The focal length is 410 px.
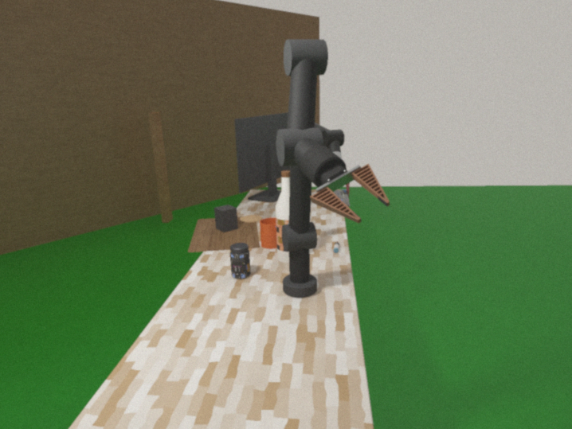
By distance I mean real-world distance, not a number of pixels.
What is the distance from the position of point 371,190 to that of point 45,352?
7.901 feet

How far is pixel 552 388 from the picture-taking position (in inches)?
76.48

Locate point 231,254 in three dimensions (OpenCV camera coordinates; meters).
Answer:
(-0.165, 0.120, 1.223)

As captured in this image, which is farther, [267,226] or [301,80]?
[267,226]

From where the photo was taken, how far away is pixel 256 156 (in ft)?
6.72

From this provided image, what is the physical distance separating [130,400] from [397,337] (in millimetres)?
1917

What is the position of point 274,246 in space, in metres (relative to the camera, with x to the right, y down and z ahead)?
(-0.042, 0.116, 1.474)

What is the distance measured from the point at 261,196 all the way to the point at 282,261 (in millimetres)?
881

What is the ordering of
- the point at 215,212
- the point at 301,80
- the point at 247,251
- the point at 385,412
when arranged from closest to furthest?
the point at 301,80 < the point at 247,251 < the point at 215,212 < the point at 385,412

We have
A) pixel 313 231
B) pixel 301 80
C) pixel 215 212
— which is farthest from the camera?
pixel 215 212

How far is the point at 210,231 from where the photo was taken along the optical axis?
1.69 m

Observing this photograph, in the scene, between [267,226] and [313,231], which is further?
[267,226]

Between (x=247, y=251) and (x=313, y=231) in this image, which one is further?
(x=247, y=251)

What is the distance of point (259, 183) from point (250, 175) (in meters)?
0.10

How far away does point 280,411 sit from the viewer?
721 mm

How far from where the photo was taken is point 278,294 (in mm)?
1143

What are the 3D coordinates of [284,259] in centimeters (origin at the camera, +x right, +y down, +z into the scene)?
(-0.7, 14.9, 135.1)

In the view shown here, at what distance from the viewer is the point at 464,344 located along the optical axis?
2.29 m

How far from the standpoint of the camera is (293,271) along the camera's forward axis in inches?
44.04

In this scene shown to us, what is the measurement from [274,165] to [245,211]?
347 millimetres

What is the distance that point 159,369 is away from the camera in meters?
0.84

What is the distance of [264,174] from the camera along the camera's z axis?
213.7 centimetres

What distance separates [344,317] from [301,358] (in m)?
0.20
